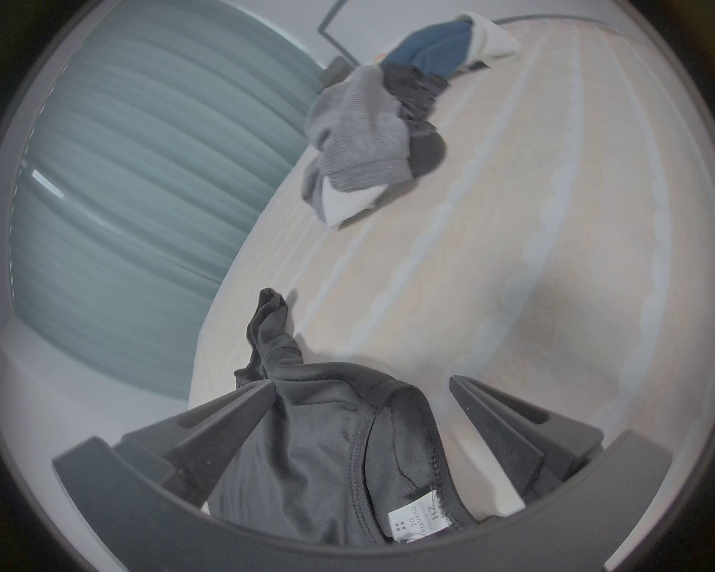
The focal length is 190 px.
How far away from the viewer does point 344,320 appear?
16.9cm

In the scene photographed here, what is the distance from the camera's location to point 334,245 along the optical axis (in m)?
0.234

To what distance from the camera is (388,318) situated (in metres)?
0.139

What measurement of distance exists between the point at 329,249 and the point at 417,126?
0.569 ft

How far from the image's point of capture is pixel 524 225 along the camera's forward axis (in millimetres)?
93

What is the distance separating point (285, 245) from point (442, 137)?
32.2cm

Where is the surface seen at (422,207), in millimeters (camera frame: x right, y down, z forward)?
(58, -70, 159)

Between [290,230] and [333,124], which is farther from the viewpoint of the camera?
[290,230]

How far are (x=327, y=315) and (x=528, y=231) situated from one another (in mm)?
177

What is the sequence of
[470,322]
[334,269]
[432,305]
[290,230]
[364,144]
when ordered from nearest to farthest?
[470,322], [432,305], [364,144], [334,269], [290,230]

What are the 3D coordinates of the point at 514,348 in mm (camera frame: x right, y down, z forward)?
(80, 32, 78)

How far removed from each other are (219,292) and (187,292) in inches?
22.03

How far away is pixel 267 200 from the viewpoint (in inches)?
46.33

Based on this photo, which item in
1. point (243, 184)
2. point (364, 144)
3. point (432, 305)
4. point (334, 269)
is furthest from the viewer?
point (243, 184)

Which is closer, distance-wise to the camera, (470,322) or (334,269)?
(470,322)

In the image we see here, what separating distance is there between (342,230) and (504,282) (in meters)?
0.185

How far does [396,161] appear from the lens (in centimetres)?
14.7

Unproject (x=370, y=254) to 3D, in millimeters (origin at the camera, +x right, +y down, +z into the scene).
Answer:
(13, -30, 180)

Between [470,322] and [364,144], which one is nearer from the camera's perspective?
[470,322]

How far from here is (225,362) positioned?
0.375 metres

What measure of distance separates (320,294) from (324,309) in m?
0.022

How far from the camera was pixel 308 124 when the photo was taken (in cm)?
21.3

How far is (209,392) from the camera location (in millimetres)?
411
